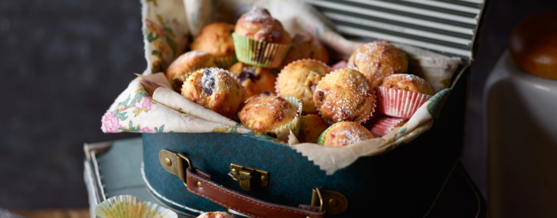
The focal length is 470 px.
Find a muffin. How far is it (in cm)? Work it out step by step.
Pixel: (344, 97)
Edges: (313, 93), (374, 99)
Apparent span = √((374 − 313)² + (99 − 93)²) = 61 px
Actual span ≈ 4.6 cm
Depth = focal length × actual span / apparent span = 470 × 4.6 / 61 = 35.4 cm
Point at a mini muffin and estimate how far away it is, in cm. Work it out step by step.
Pixel: (270, 114)
Edges: (239, 115), (300, 111)
Apparent span = √((300 − 239)² + (115 − 111)²) = 61 px
Actual span ≈ 4.4 cm
Depth = focal length × actual span / apparent span = 470 × 4.4 / 61 = 33.9 cm
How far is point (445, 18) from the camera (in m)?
0.440
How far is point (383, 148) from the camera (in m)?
0.301
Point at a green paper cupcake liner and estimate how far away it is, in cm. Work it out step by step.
Pixel: (259, 52)
Edges: (233, 46), (284, 57)
Apparent span = √((284 − 233)² + (57 − 46)²) = 52 px
Actual span ≈ 4.5 cm
Depth = focal length × actual span / apparent span = 470 × 4.5 / 52 = 40.7 cm
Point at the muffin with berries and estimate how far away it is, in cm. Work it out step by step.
Pixel: (215, 91)
Edges: (186, 80), (243, 101)
Apparent span = √((243 − 186)² + (101 − 80)²) = 61 px
Actual span ≈ 4.6 cm
Depth = focal length × actual span / apparent span = 470 × 4.6 / 61 = 35.4 cm
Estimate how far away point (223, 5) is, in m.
0.509
